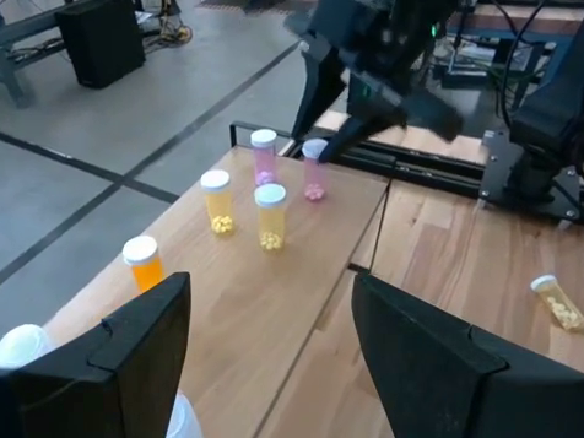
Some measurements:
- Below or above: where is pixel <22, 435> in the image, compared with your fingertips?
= below
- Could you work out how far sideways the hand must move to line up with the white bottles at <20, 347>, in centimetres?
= 15.1 left
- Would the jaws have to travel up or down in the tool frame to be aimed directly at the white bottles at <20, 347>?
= down
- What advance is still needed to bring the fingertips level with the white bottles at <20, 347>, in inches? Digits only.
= 4.3
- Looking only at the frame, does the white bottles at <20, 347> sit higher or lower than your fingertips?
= lower
